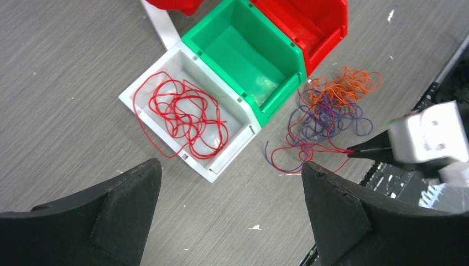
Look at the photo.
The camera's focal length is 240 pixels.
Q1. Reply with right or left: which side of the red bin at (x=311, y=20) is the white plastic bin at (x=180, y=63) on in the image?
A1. Left

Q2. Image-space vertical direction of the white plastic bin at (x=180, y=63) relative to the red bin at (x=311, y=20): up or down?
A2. Down

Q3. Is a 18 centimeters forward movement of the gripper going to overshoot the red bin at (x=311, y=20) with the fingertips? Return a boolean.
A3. False

